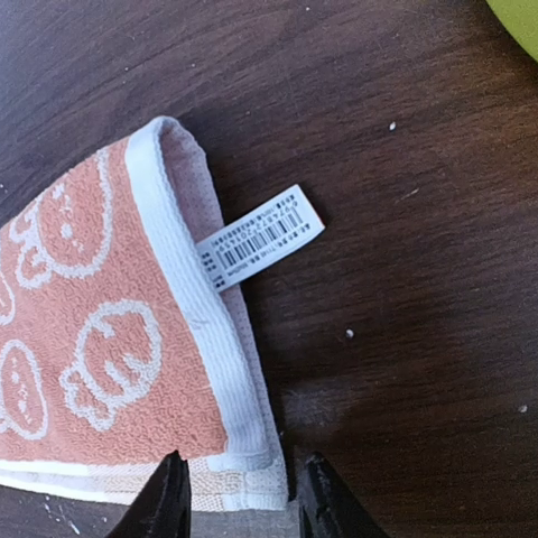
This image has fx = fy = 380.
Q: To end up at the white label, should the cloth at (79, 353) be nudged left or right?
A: right
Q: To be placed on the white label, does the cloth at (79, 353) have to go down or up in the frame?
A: up
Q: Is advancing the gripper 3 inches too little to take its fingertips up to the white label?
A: no
